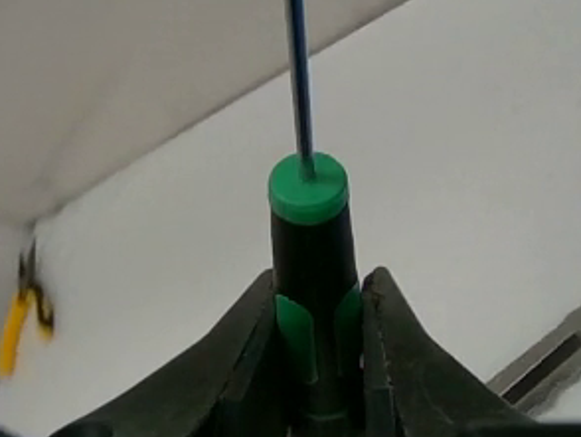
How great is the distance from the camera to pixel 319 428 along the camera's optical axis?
0.431 ft

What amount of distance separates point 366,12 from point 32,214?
1.788 feet

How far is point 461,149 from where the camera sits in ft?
1.594

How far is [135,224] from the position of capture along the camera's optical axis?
2.579 feet

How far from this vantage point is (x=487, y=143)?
46.9 centimetres

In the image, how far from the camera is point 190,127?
76.5 centimetres

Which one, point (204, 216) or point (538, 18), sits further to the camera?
point (204, 216)

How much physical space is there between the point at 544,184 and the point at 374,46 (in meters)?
0.210

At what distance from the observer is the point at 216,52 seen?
2.150 ft

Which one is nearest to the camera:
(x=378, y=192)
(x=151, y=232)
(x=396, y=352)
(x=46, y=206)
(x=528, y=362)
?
(x=396, y=352)

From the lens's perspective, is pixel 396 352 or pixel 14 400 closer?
pixel 396 352

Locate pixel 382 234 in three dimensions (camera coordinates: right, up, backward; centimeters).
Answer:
(6.1, -1.0, -51.5)

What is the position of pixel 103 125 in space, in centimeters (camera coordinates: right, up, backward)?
(-18.0, 9.1, -77.4)

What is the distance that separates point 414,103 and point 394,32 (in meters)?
0.074

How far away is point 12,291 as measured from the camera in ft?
3.154

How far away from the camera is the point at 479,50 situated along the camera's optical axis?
50.2 centimetres

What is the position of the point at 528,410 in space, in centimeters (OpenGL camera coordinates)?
(11.9, -9.5, -38.4)

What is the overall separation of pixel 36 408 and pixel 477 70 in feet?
1.857

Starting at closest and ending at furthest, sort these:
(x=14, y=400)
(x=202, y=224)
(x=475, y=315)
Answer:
1. (x=475, y=315)
2. (x=202, y=224)
3. (x=14, y=400)

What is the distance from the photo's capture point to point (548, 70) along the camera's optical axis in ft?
1.483

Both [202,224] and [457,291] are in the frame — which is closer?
[457,291]

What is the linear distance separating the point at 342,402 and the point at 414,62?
44.7 cm

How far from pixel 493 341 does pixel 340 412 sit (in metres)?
0.309
